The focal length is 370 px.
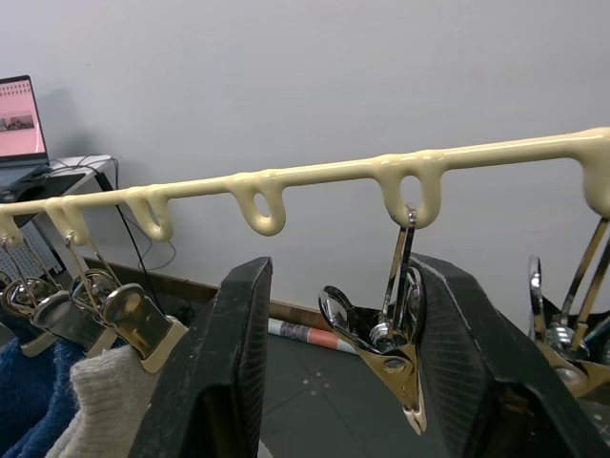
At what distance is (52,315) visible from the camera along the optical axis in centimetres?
12.7

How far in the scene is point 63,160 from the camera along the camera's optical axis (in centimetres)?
101.7

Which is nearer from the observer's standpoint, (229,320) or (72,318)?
(229,320)

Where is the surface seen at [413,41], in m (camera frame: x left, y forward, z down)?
(-0.197, 0.669, -0.334)

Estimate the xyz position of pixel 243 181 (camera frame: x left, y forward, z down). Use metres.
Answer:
(0.016, 0.101, -0.012)

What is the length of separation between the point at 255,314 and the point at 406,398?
0.191ft

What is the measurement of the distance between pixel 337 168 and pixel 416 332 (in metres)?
0.046

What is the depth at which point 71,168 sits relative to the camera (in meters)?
0.954

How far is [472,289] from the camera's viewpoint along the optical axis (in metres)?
0.075

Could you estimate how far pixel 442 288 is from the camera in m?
0.078

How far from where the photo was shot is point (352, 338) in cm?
10.2

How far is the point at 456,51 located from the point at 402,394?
69.6 centimetres

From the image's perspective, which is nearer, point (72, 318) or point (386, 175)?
point (386, 175)

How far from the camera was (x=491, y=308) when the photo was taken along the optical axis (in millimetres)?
70

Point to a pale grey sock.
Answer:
(106, 405)

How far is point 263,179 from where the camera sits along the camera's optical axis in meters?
0.099

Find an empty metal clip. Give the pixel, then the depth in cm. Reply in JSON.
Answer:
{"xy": [386, 347], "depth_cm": 10.0}

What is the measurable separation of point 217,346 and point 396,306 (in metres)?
0.050

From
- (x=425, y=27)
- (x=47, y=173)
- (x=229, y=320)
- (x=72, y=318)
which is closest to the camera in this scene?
(x=229, y=320)
